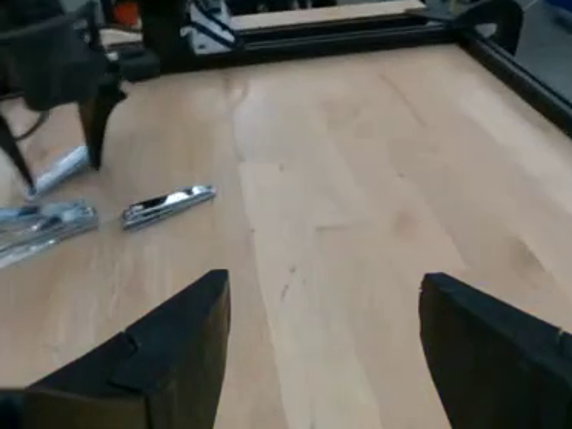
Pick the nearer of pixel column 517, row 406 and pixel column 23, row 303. Pixel column 517, row 406
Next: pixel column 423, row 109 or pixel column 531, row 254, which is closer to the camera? Pixel column 531, row 254
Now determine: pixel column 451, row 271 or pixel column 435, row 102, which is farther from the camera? Pixel column 435, row 102
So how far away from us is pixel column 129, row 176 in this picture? 43.3 centimeters
